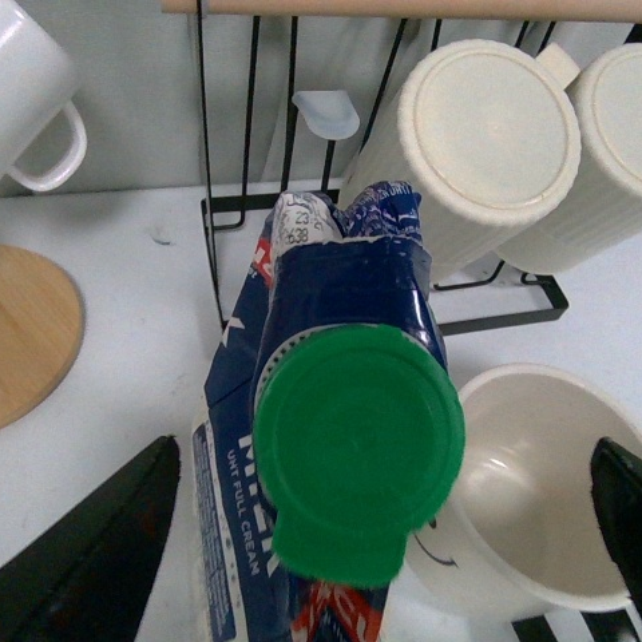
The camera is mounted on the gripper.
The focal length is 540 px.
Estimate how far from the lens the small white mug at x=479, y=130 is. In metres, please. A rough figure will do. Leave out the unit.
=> 0.19
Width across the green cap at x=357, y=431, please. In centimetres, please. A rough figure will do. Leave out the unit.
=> 3
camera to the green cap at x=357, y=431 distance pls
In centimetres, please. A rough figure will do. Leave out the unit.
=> 7
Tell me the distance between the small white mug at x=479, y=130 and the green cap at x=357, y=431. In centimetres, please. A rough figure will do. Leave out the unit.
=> 16
